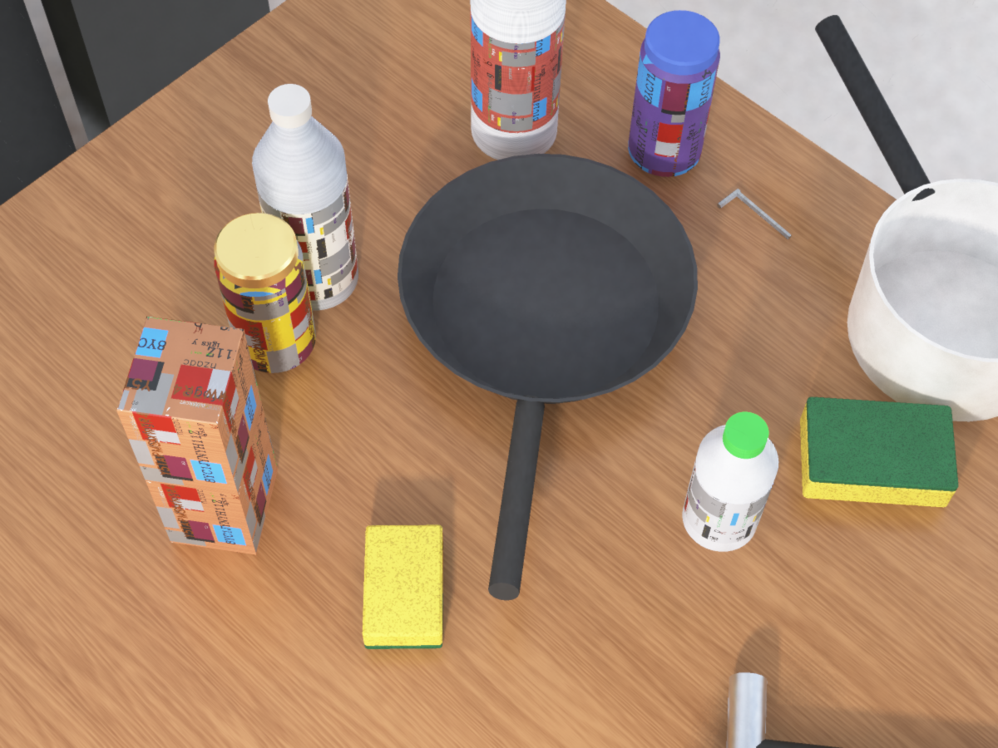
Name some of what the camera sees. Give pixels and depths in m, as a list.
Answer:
- jar (265,290): 1.138 m
- pan (545,298): 1.275 m

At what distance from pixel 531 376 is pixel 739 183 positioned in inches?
10.60

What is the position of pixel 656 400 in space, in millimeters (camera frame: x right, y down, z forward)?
(125, 21, 1232)

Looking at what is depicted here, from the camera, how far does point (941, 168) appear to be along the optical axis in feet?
8.27

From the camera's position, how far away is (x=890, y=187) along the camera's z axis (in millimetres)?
2500

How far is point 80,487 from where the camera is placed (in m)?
1.19

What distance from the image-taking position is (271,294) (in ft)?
3.74

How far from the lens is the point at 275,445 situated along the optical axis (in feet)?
3.96

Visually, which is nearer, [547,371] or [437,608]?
[437,608]

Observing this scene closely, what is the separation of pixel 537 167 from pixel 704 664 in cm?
44.0

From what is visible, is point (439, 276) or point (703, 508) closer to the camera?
point (703, 508)

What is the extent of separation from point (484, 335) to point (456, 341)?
2.4 centimetres

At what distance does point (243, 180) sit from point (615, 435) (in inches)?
15.68

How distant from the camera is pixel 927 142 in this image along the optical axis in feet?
8.36

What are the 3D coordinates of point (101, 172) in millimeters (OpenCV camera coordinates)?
(-344, -174, 1341)

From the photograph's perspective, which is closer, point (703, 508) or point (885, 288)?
point (703, 508)

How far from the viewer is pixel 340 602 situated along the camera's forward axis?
1.14 m

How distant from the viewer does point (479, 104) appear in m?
1.31
